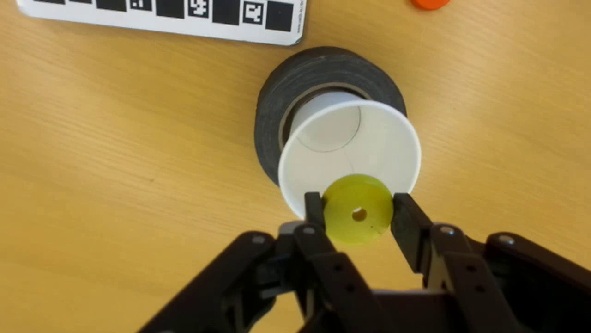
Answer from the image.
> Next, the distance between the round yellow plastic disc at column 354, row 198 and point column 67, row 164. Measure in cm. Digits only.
27.8
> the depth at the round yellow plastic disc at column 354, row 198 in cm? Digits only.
16.5
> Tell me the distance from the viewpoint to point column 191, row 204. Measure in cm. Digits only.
33.6
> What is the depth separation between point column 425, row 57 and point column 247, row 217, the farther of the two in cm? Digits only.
6.0
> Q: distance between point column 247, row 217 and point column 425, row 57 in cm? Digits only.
22.4
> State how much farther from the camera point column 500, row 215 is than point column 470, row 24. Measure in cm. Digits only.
8.9
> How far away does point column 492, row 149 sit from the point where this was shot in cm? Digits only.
33.2
